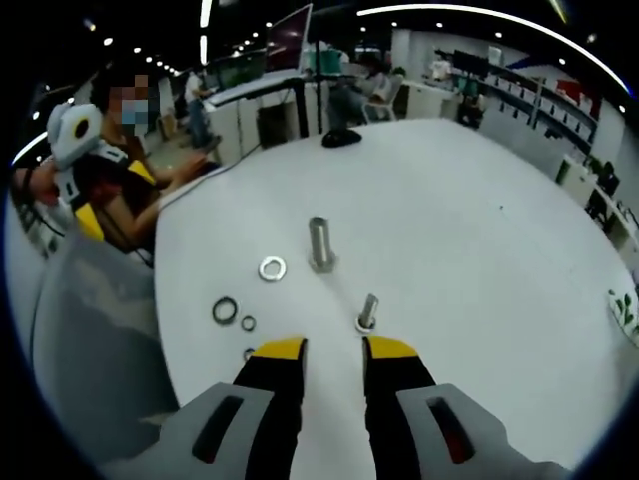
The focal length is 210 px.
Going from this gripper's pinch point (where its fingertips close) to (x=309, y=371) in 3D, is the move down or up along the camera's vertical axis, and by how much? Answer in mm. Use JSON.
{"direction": "down", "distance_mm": 55}

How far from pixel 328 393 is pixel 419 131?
2.448 ft

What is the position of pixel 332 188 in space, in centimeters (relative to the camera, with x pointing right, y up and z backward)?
(1.1, 9.7, -35.9)

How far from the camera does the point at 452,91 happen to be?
2.25 m

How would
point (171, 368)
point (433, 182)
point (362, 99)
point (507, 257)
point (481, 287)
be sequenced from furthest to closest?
point (362, 99) > point (433, 182) > point (507, 257) > point (481, 287) > point (171, 368)

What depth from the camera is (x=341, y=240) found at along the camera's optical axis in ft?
0.91

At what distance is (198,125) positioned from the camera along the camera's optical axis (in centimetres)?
249.6

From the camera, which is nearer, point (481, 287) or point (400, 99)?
point (481, 287)

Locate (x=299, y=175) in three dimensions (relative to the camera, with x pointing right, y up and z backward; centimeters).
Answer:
(-5.4, 13.4, -39.6)

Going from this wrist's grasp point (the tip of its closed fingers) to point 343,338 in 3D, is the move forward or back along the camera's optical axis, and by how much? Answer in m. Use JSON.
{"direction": "forward", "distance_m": 0.066}

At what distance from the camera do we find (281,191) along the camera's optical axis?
36.1 centimetres

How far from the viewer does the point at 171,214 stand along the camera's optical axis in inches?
13.64

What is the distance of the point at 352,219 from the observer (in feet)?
0.99

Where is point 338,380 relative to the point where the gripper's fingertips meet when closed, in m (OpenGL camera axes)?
(0.007, -0.061, -0.038)

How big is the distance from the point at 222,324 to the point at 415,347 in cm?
20.4

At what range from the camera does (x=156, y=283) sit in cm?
23.8

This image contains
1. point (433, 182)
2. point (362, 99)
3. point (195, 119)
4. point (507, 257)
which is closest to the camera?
point (507, 257)

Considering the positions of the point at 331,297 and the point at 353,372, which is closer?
the point at 353,372

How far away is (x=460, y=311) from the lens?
19.6 centimetres

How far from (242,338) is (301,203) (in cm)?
22.2

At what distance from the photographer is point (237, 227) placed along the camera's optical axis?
30.4 cm

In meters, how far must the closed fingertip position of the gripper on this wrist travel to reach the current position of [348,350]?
0.07

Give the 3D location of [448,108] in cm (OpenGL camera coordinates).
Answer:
(188.7, 210.1, -238.0)

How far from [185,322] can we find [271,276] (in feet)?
0.41

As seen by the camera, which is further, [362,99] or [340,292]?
[362,99]

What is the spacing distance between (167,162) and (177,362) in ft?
12.21

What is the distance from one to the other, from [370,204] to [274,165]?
0.792 feet
